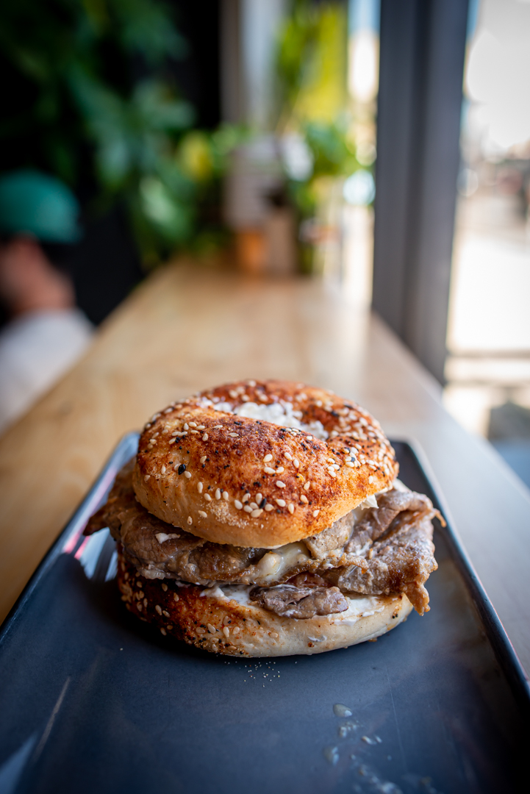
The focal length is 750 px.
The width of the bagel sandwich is 125 mm.
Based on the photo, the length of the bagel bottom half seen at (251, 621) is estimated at 103 mm.
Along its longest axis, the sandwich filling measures 134 mm.
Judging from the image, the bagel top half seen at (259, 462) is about 99 mm long.
